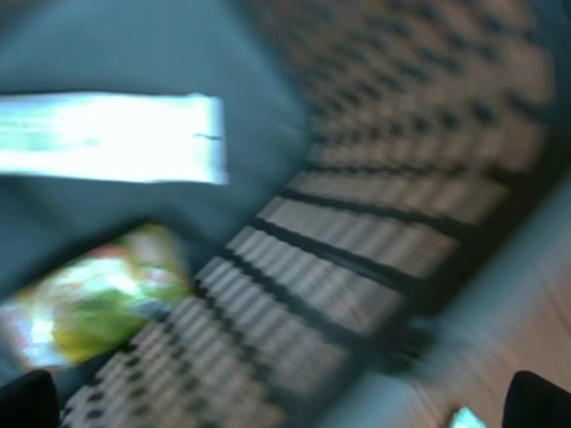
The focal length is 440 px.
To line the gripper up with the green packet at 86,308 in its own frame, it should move 14 cm to the left and 11 cm down.
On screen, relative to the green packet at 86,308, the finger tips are lower.
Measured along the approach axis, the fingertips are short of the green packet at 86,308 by 19 cm.
